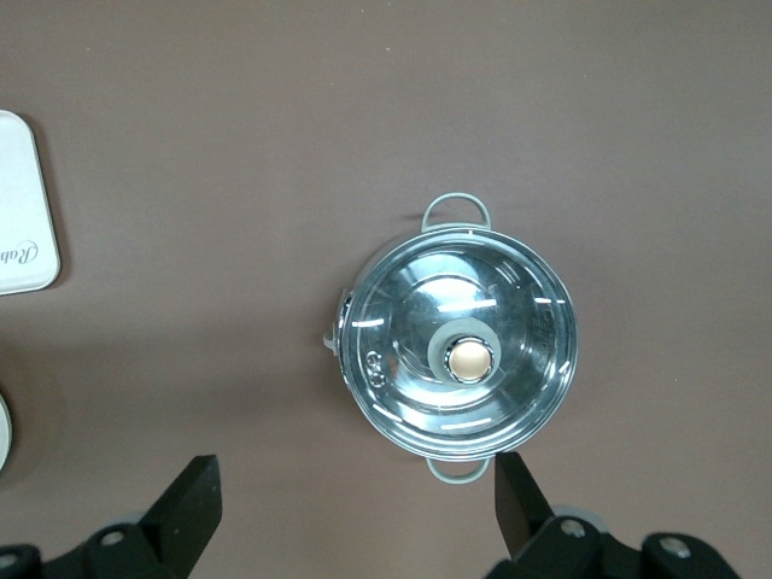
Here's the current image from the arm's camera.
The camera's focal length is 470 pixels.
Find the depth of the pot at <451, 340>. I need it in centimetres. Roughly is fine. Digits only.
42

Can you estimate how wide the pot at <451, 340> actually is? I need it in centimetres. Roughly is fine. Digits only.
24

